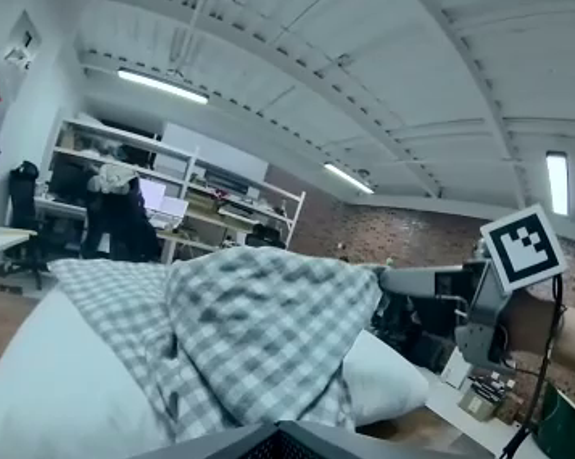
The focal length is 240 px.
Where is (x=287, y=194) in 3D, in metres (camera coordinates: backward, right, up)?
(-4.110, 0.003, 0.590)

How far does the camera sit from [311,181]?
499.8 cm

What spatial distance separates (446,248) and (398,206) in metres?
1.249

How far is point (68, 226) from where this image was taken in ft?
7.954

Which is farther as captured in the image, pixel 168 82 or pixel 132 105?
pixel 132 105

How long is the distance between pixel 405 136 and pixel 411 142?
6.27 inches

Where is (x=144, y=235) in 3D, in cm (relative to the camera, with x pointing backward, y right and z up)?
(-181.0, -116.7, -0.7)

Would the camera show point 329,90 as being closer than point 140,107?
Yes

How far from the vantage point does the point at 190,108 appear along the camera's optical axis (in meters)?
3.636

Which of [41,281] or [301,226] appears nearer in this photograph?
[41,281]

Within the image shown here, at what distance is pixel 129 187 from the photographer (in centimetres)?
166.8

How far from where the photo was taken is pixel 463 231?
3.449 meters

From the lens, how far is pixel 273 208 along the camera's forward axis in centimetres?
429.6

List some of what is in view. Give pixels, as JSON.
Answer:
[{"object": "cloth", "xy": [261, 318]}]

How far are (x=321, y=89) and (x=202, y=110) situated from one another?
2039 millimetres

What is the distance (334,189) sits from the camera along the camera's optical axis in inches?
207.61

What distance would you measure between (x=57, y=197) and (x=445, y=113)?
4333 mm

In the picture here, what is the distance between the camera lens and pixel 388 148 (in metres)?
3.232
